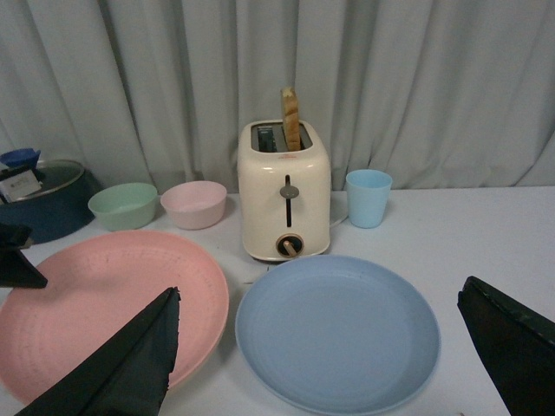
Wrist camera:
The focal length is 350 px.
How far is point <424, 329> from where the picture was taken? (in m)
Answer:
About 0.385 metres
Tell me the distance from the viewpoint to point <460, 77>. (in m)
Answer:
About 0.574 metres
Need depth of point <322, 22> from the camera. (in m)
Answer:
About 0.503 metres
